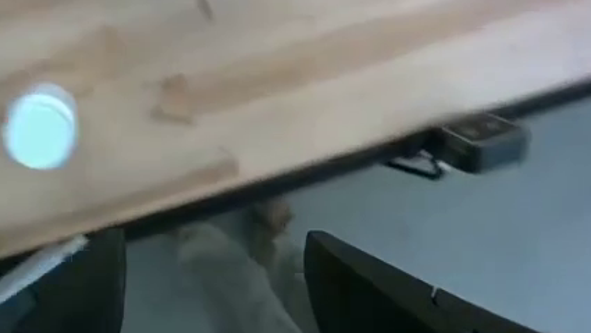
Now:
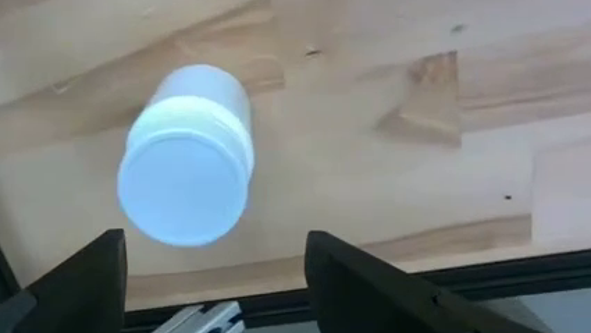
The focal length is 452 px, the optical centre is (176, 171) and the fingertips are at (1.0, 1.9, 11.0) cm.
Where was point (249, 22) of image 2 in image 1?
[70, 59]
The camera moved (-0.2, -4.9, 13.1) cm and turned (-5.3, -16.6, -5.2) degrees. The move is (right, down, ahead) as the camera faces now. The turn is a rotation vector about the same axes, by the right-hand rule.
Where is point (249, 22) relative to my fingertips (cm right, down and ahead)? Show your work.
In image 1: (70, 59)
Lens distortion: small
Corrected for the turn = (70, 59) rotated by (5.3, 16.6, 5.2) degrees = (214, 13)
Disparity in x = 214 - 249 = -35 px
Pixels from centre = 214 - 176 = 38 px
Depth = (focal length * move right - pixels from centre * move ahead) / disparity = (452 * (-0.2) - 38 * 13.1) / (-35) = (-90.4 - 497.8) / (-35) = -588.2 / (-35) = 16.8 cm
Right of the camera = (x - centre x) * depth / focal length = (249 - 176) * 16.8 / 452 = 2.7 cm
Down from the camera = (y - centre y) * depth / focal length = (22 - 171) * 16.8 / 452 = -5.5 cm
Offset = (right, down, depth) - fingertips = (2.7, -5.5, 16.8) - (1.0, 1.9, 11.0) = (1.7, -7.4, 5.8) cm
Between the fingers? no
